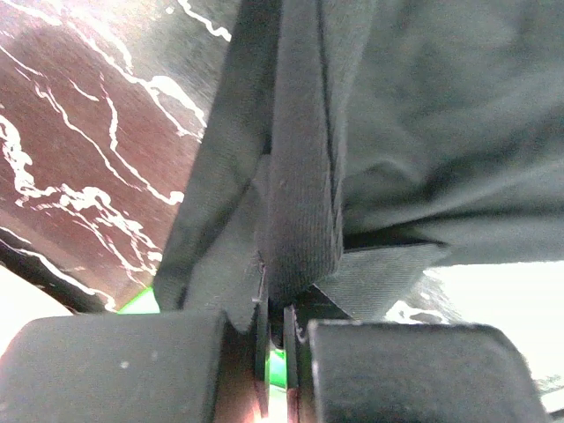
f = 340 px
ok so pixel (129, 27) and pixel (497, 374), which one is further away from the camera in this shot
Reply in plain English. Pixel (129, 27) is the farther one.
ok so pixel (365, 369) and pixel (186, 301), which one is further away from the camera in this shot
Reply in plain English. Pixel (186, 301) is the farther one.
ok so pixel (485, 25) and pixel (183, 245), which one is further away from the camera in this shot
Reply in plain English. Pixel (183, 245) is the farther one.
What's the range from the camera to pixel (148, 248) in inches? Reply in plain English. Depth: 10.2 inches.
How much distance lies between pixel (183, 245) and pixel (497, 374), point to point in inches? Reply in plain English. Close to 9.2 inches.
